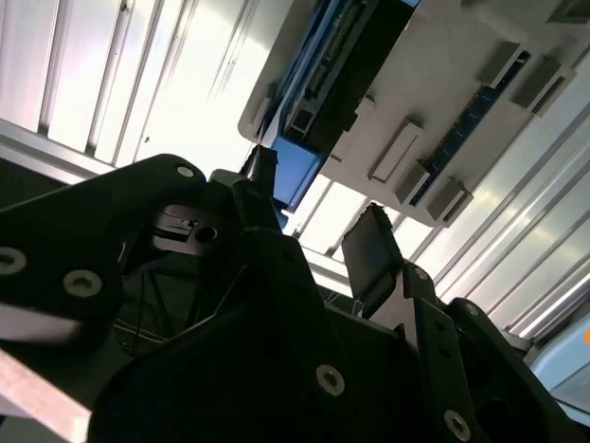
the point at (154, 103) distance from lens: 30.0 cm
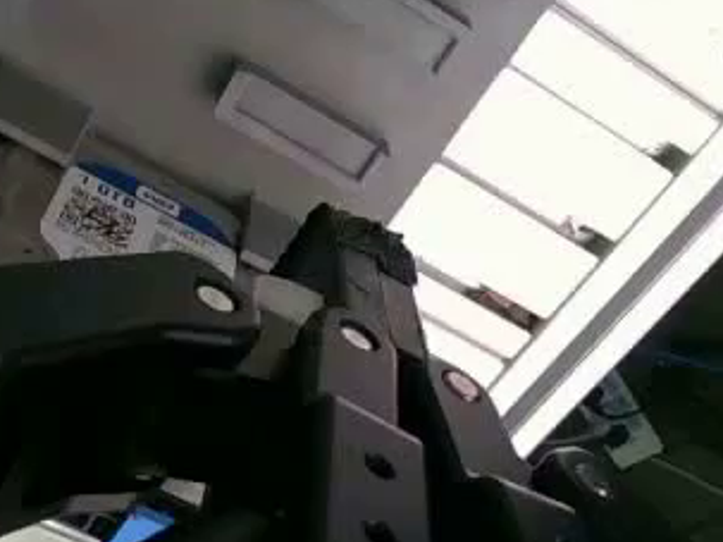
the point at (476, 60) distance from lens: 31.1 cm
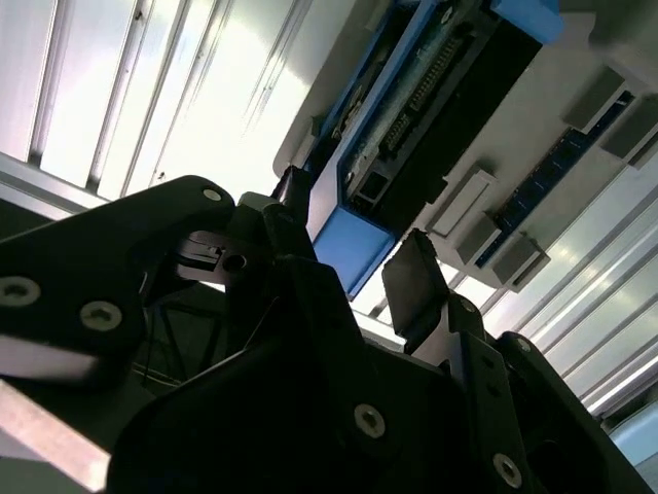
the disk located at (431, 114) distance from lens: 11.2 cm
